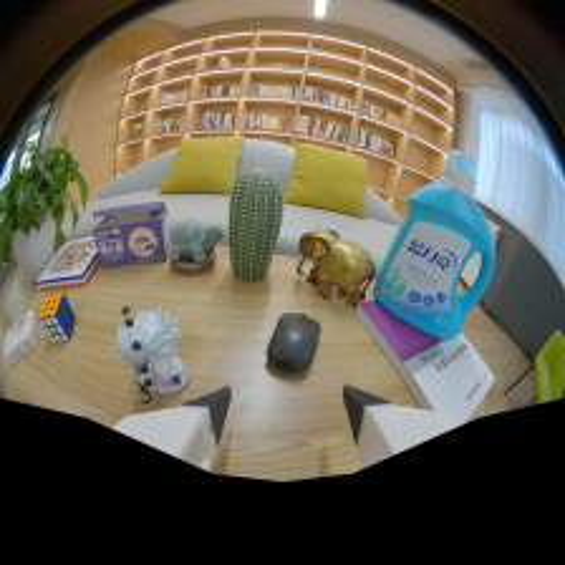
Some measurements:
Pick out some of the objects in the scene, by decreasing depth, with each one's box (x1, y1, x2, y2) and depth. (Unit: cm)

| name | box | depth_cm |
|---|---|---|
| gray sofa | [66, 139, 401, 270] | 107.7 |
| yellow pillow | [285, 144, 368, 217] | 98.7 |
| yellow pillow | [159, 136, 245, 194] | 96.8 |
| gray-green elephant figurine | [172, 219, 224, 262] | 35.1 |
| purple cardboard box | [93, 202, 166, 267] | 33.9 |
| golden elephant figurine | [298, 227, 376, 308] | 31.4 |
| green cactus | [230, 169, 282, 282] | 29.1 |
| black computer mouse | [267, 313, 320, 373] | 24.5 |
| blue detergent bottle | [376, 151, 497, 341] | 21.9 |
| white and purple book | [358, 300, 494, 424] | 21.8 |
| white dragon figurine | [116, 308, 189, 404] | 15.7 |

